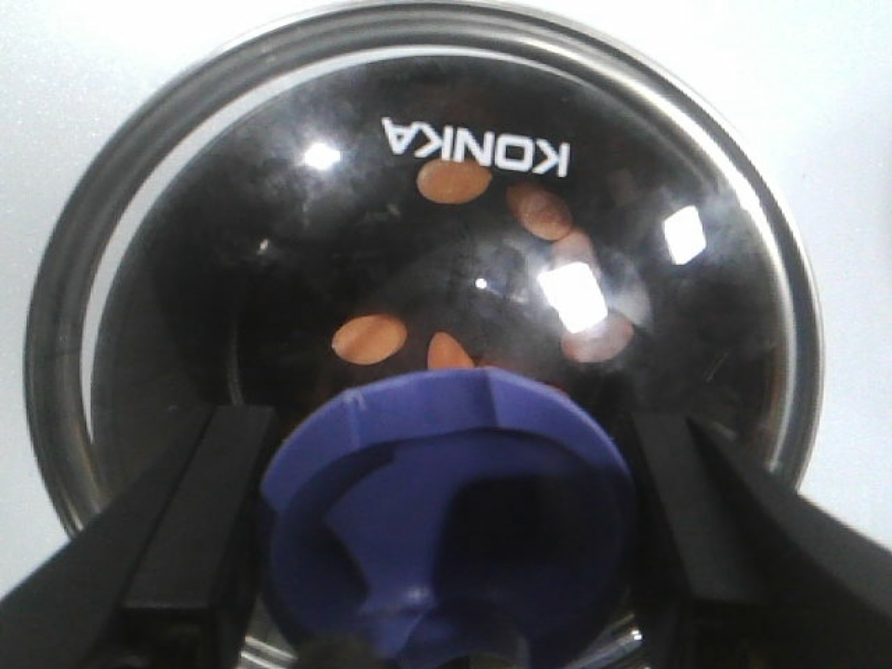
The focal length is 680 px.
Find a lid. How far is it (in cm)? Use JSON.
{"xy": [392, 188], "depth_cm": 19.9}
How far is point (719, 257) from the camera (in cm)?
18.8
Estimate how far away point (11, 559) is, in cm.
25.4
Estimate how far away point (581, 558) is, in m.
0.096
